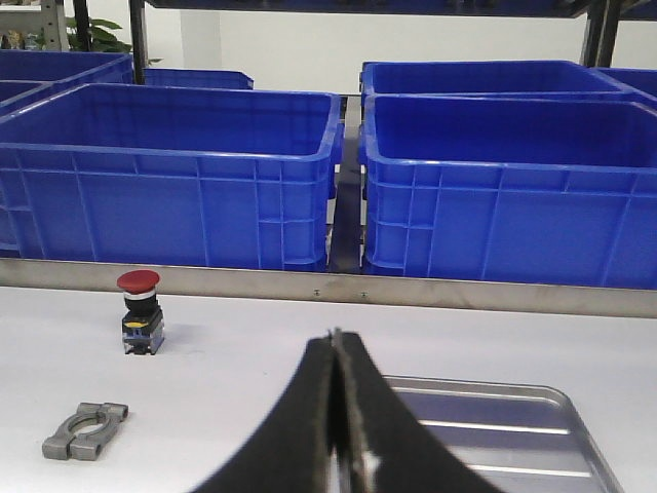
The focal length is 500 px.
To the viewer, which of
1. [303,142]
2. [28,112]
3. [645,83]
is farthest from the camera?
[645,83]

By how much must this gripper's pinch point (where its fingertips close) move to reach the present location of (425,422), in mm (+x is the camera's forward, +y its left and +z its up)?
(294, -78, -120)

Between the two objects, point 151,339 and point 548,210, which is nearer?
point 151,339

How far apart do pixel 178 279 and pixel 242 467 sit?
1.892 feet

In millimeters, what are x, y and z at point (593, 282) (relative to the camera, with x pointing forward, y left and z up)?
(594, -313, -56)

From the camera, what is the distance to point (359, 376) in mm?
92

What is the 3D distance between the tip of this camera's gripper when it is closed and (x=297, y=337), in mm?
424

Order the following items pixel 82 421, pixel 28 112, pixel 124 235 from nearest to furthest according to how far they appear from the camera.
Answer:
pixel 82 421, pixel 124 235, pixel 28 112

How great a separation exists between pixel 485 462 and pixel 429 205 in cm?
27.4

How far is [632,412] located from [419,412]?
0.18 m

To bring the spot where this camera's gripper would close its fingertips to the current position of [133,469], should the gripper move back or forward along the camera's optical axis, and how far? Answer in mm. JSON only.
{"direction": "forward", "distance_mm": 245}

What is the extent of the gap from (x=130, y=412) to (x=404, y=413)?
396mm

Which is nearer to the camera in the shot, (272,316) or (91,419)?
(91,419)

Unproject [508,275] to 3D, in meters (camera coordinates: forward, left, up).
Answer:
(0.598, -0.216, -0.048)

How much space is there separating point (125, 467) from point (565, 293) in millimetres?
488

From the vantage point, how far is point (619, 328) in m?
0.57

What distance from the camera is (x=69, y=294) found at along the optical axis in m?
0.61

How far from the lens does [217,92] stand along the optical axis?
821mm

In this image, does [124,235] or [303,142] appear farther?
[303,142]

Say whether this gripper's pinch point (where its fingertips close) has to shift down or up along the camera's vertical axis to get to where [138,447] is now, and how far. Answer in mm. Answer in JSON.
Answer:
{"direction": "down", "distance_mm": 127}

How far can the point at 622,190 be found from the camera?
21.11 inches

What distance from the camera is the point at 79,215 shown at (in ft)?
1.97

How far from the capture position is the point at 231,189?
1.868 feet

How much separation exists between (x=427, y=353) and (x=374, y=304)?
114 mm

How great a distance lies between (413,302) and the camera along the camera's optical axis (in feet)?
1.99

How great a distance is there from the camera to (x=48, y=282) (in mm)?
632

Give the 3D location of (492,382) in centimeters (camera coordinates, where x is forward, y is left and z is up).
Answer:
(44.8, -14.7, -13.0)
